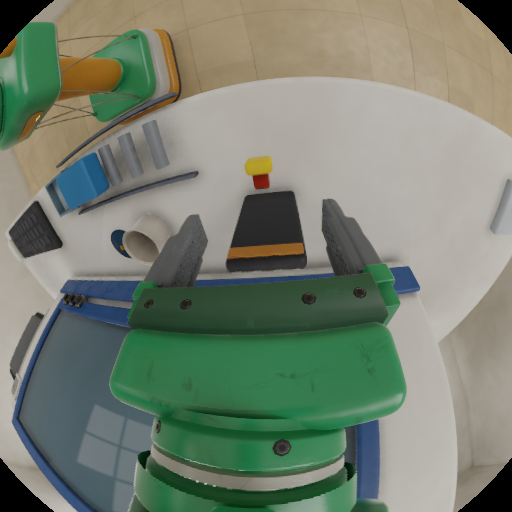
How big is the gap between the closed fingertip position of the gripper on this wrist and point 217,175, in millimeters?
254

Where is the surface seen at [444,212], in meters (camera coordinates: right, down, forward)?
(0.490, -0.113, 0.334)

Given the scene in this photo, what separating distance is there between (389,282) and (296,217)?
225mm

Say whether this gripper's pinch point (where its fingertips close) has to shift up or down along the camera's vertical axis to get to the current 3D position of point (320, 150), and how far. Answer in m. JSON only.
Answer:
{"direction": "up", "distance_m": 0.162}

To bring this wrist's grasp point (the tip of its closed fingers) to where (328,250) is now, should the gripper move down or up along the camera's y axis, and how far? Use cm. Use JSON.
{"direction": "down", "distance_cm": 2.4}

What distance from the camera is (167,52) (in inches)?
19.35

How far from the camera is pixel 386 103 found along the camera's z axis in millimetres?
218

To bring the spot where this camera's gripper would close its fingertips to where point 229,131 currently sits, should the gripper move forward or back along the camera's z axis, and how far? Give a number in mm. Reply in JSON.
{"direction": "forward", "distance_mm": 145}

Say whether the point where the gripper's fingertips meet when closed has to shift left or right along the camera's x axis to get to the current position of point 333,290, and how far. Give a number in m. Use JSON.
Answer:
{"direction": "right", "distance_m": 0.022}

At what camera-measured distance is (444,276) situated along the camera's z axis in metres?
0.483

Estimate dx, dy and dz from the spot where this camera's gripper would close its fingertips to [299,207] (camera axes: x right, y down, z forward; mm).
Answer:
(86, -72, 238)

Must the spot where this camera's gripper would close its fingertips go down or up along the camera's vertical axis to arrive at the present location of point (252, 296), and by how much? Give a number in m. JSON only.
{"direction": "down", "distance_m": 0.041}

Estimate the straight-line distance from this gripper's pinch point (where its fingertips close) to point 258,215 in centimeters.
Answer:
15.8

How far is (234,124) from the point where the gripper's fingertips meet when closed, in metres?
0.246

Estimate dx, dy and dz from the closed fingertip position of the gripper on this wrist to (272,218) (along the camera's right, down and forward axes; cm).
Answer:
(2.1, -2.9, 14.0)

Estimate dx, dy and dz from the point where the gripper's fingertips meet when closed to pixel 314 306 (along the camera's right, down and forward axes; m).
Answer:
(0.014, 0.043, -0.093)

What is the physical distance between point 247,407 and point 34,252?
1275mm

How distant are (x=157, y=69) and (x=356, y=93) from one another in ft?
2.792

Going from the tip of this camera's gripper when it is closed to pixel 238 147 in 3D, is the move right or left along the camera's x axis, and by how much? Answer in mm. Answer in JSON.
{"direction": "left", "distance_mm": 35}

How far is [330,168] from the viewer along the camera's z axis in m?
0.325
